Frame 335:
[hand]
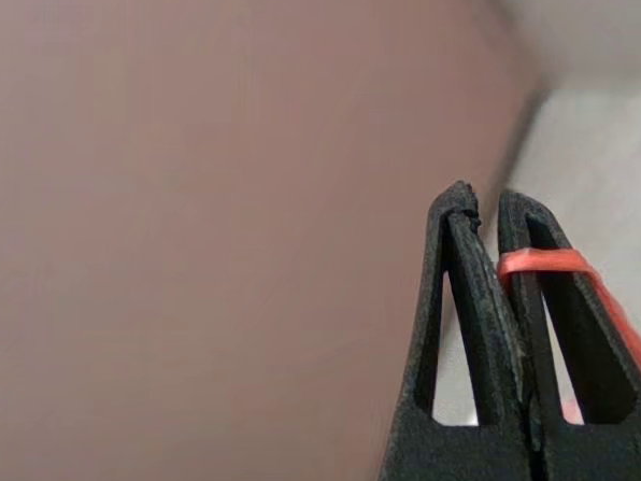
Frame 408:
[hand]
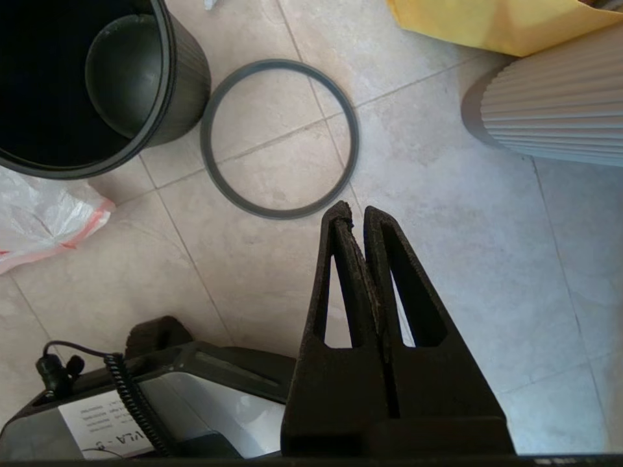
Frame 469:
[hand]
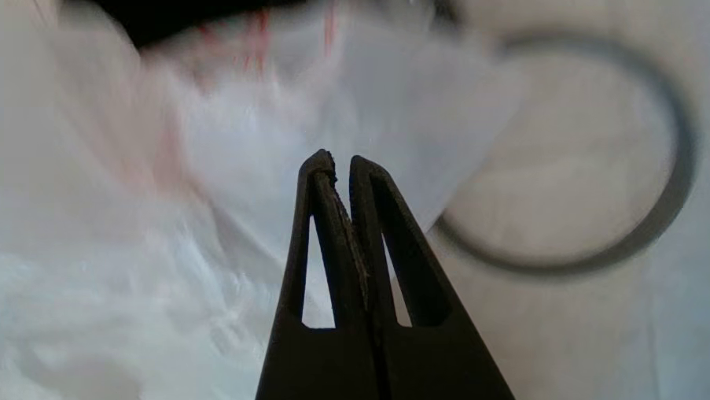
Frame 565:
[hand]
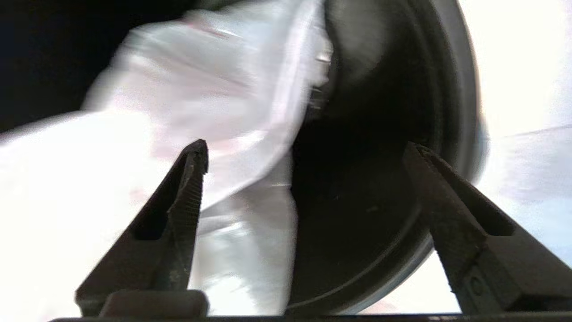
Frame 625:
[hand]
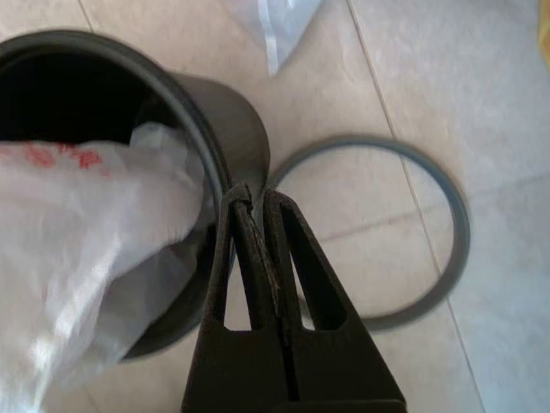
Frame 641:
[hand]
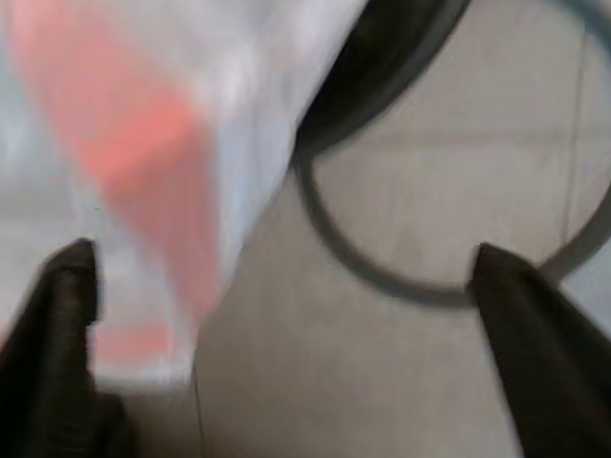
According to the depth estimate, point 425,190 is 57.2 cm from the camera.
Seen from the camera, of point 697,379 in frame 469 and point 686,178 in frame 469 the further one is point 697,379 in frame 469.
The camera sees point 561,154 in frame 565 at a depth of 41.7 cm.
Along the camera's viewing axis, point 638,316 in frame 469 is 57.3 cm out.
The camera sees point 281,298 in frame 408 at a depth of 76.4 cm.
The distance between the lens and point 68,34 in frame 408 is 60.6 cm.
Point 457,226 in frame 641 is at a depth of 57.9 cm.
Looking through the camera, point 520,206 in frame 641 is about 57.1 cm away.
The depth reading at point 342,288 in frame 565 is 18.2 cm.
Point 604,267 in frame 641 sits 58.3 cm from the camera.
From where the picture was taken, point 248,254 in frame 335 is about 89.9 cm away.
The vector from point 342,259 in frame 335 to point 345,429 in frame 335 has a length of 25.5 cm.
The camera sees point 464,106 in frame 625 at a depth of 48.3 cm.
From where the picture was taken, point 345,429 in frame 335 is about 102.9 cm away.
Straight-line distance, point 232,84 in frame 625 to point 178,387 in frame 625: 48.7 cm.
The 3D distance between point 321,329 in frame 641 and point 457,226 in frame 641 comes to 14.3 cm.
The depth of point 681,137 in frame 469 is 49.3 cm.
